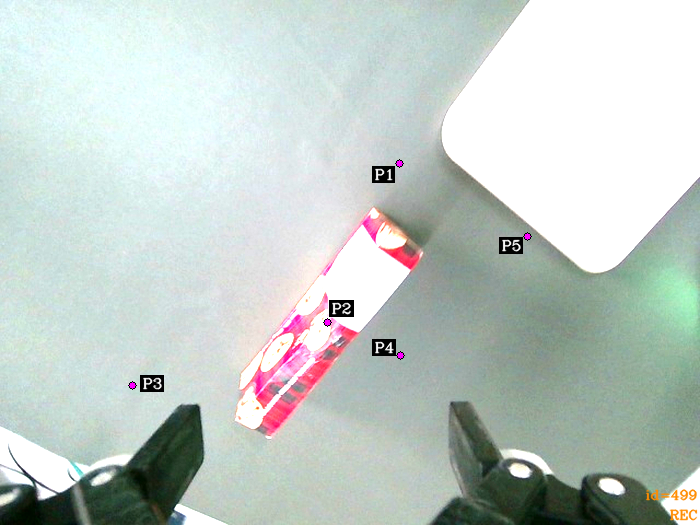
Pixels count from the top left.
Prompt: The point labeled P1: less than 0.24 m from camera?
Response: No

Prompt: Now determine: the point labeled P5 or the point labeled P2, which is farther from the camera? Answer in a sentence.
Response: That would be the point labeled P5.

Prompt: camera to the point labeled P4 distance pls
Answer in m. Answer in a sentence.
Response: I'd say 0.514 m.

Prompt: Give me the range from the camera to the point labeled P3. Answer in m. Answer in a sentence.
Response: It's 0.493 m away.

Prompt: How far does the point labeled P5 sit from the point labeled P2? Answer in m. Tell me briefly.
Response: Somewhere around 0.251 m.

